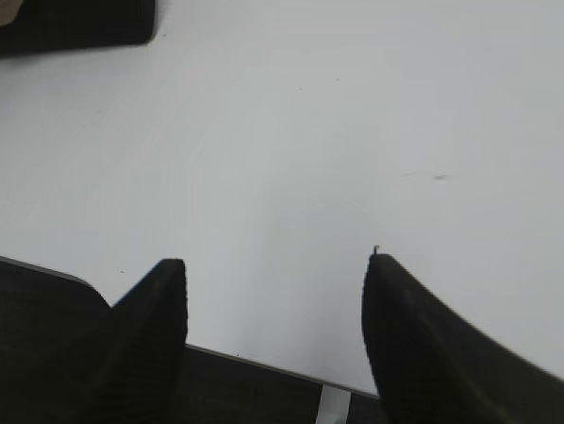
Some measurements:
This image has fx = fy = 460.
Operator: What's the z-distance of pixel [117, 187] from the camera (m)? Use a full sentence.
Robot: The depth of pixel [117, 187] is 0.357 meters.
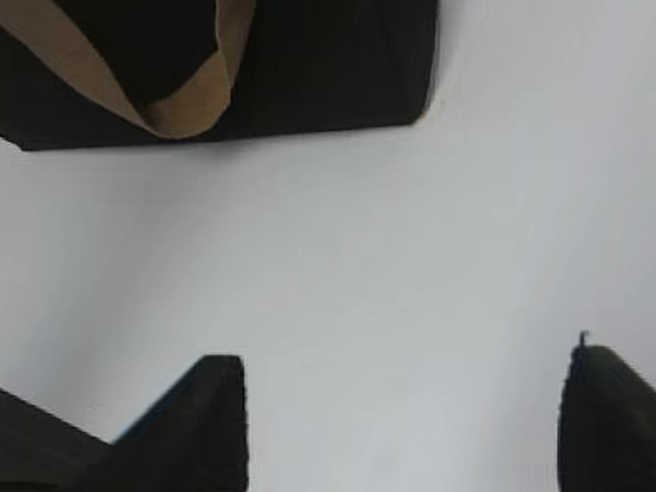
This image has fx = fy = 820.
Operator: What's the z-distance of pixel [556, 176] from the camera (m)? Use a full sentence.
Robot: The depth of pixel [556, 176] is 0.418 meters.
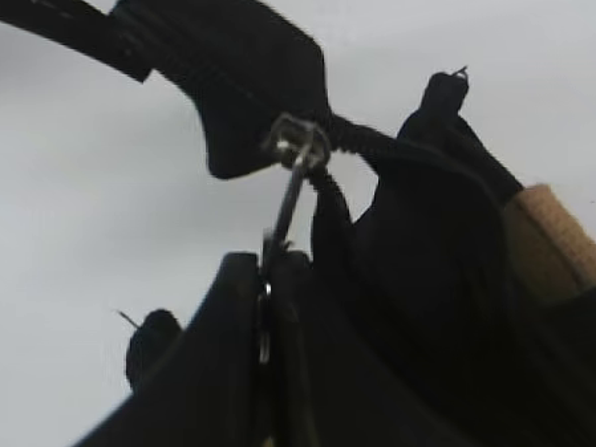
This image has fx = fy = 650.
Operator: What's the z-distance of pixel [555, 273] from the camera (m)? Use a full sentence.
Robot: The depth of pixel [555, 273] is 0.155 meters.
